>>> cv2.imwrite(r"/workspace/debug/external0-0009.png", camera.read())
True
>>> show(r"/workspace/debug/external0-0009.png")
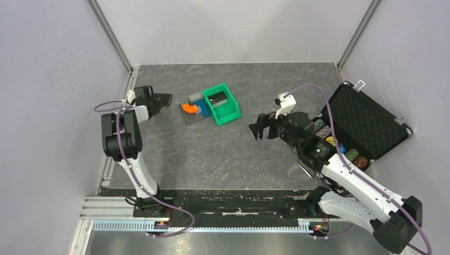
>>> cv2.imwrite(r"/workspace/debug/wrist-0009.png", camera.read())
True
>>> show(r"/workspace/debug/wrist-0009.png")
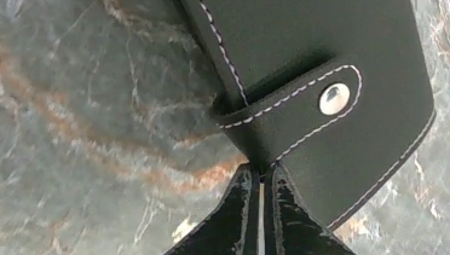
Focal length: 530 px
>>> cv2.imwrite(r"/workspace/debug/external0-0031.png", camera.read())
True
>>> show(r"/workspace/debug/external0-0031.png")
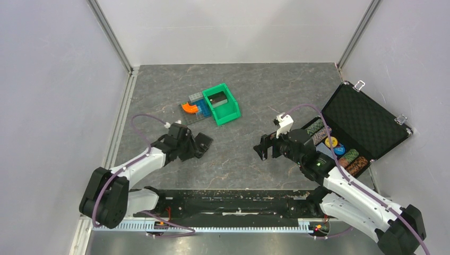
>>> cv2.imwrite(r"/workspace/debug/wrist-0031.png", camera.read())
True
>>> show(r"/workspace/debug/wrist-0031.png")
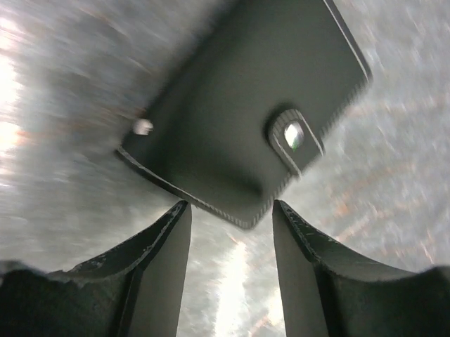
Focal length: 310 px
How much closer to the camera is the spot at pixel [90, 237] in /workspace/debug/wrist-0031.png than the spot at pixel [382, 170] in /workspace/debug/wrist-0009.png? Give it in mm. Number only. 31
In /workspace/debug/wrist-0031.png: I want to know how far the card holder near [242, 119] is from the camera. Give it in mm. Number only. 137
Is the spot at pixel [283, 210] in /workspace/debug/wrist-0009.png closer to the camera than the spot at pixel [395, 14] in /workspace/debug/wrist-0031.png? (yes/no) Yes.
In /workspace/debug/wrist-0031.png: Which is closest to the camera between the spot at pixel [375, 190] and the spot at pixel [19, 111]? spot at pixel [19, 111]
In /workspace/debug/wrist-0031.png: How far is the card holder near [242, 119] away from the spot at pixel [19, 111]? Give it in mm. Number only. 86
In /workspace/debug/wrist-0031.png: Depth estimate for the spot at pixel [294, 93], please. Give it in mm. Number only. 144
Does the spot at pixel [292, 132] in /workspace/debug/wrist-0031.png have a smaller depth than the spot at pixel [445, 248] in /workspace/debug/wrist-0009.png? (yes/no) Yes.
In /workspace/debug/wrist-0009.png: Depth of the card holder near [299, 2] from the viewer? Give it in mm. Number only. 137
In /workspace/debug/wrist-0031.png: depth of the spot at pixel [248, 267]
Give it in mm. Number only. 196
